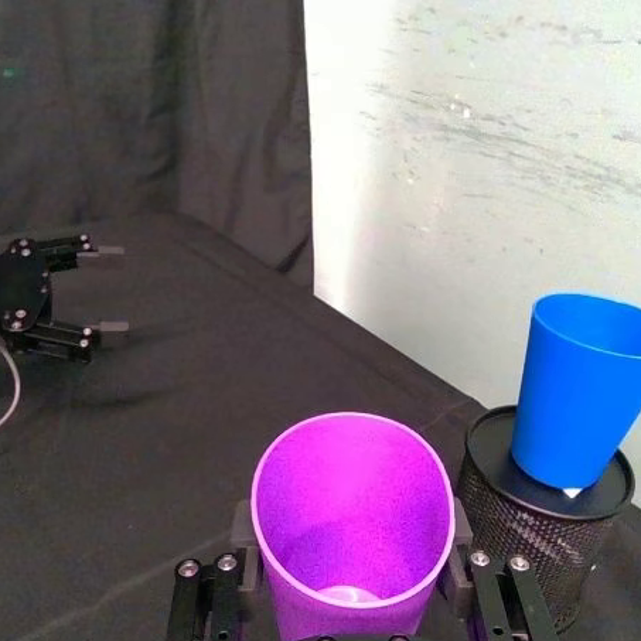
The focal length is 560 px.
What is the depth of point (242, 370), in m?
0.520
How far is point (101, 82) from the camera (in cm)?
75.8
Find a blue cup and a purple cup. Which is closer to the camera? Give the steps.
Blue cup: pixel (599, 354), depth ≈ 22.9 cm
Purple cup: pixel (354, 520), depth ≈ 17.7 cm
Comparison: 17.7 < 22.9
Closer: purple cup
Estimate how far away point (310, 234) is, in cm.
96.6
